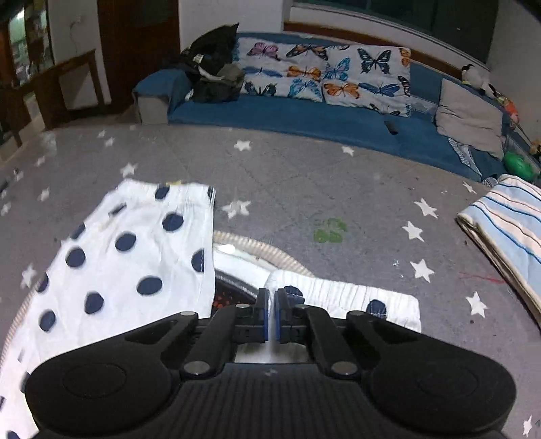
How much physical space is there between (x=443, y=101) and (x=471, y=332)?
1.729 meters

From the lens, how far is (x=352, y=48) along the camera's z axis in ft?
3.744

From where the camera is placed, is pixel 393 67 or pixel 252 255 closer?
pixel 252 255

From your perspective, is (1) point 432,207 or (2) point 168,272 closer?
(2) point 168,272

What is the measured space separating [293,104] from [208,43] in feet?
2.390

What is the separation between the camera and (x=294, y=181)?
26.3 cm

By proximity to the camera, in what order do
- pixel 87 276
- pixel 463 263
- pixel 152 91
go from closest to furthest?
pixel 87 276
pixel 463 263
pixel 152 91

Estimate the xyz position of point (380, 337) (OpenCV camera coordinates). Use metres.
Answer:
(0.036, 0.033, 0.071)

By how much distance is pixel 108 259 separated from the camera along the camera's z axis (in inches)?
7.34

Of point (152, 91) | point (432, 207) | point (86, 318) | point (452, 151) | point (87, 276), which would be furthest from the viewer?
point (452, 151)

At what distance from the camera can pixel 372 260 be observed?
0.660 feet

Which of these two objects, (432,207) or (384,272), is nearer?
(384,272)

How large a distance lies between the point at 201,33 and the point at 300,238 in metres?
1.903

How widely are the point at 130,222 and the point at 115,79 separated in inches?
93.68

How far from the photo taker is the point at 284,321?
9.9cm

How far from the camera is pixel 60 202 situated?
229mm

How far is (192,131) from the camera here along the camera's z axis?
32.9cm

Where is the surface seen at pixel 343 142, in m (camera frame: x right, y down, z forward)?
(0.323, -0.405, 1.021)

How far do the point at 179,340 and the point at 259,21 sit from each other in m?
1.902

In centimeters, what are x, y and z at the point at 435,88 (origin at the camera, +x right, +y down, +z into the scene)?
(110.0, -97.0, 119.2)

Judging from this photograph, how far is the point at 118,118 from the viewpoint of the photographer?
1808 mm

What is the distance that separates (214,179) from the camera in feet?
0.848

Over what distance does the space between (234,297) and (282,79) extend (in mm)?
1428
